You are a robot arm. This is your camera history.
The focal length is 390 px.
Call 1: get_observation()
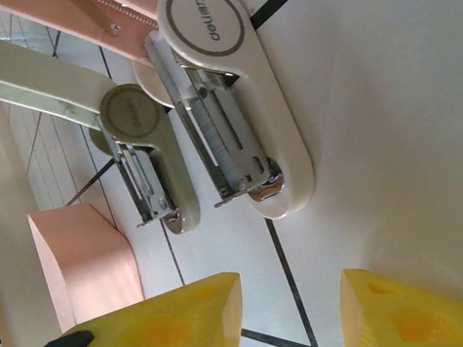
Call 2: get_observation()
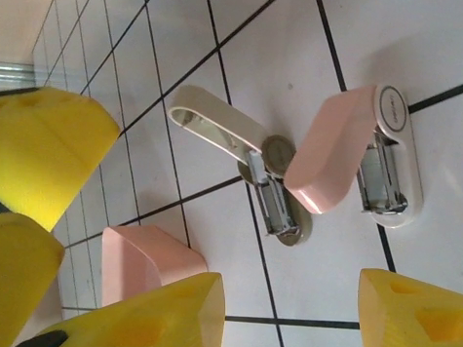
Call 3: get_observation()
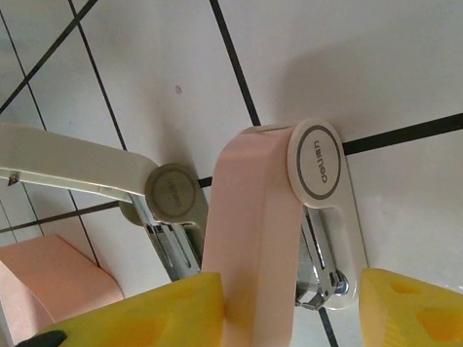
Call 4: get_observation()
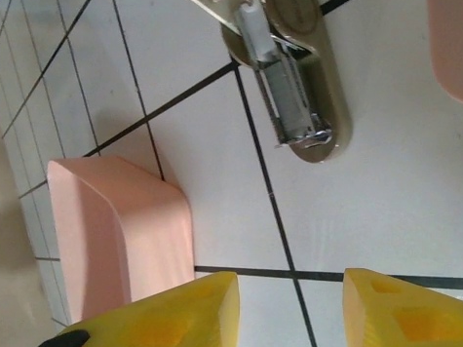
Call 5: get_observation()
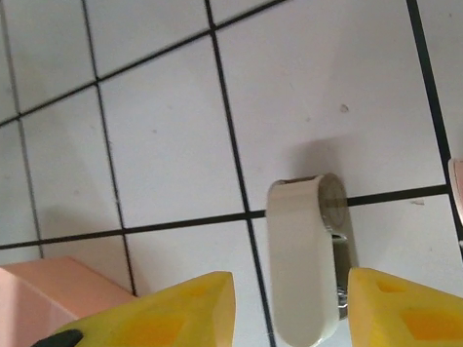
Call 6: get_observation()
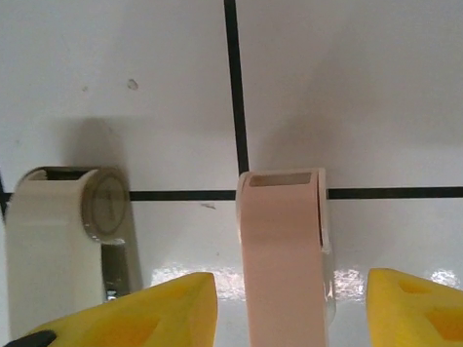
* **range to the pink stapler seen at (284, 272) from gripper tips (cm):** 1.3
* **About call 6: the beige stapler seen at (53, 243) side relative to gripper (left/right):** left
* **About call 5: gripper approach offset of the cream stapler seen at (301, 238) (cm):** 4.9
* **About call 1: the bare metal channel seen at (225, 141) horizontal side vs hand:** left
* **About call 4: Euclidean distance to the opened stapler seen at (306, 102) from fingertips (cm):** 6.4
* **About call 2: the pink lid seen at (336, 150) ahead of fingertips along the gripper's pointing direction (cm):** 6.3
